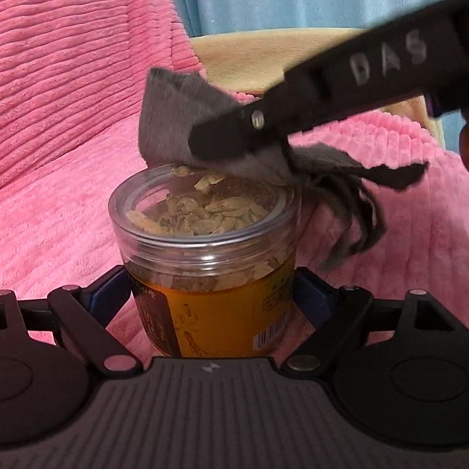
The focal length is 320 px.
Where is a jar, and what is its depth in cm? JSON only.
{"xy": [206, 244], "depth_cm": 10.4}
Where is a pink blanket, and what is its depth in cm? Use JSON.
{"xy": [18, 46], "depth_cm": 32.3}
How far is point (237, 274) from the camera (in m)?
0.108
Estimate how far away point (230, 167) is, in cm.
13.3
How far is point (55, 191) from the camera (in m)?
0.373
